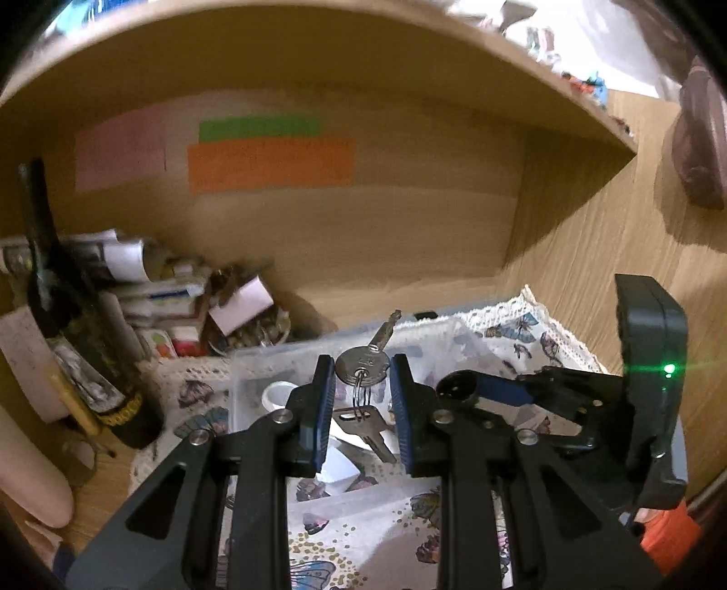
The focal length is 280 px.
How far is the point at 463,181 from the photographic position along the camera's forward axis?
393 mm

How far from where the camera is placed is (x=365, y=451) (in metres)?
0.237

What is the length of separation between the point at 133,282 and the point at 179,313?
2.76 inches

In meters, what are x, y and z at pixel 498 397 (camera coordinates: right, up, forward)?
(0.097, -0.075, 0.173)

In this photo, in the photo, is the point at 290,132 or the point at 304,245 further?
the point at 304,245

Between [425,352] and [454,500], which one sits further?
[425,352]

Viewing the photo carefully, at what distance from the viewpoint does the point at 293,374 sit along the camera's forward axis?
31.9 centimetres

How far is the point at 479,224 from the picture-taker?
44.6 cm

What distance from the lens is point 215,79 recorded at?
196 mm

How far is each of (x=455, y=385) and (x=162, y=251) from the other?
0.349 meters

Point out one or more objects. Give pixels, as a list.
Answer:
- dark wine bottle (68, 317)

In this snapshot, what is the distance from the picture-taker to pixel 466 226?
43.9cm

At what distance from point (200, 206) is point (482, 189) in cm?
42.0

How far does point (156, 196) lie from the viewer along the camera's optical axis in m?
0.257

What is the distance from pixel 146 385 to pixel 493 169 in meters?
0.574

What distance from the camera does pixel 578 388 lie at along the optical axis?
0.456 ft

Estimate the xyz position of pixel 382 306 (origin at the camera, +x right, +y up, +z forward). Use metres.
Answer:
(0.030, -0.021, 0.459)
